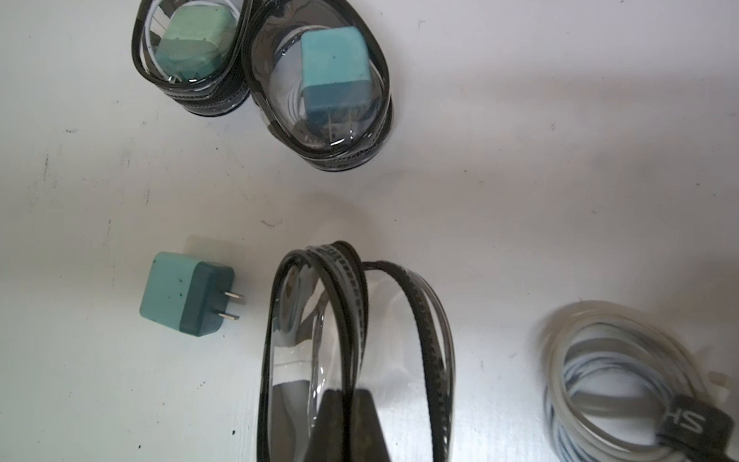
<question>At what distance from the camera does point <531, 251> appear (mm)?</question>
<answer>193</answer>
<question>At what distance from the camera does point <705, 79> appear (mm)?</question>
<answer>195</answer>
<question>At what distance from the camera does point <336, 1> appear (mm)?</question>
<answer>179</answer>
<question>At what distance from the camera does point <205, 117> appear (mm)?</question>
<answer>221</answer>
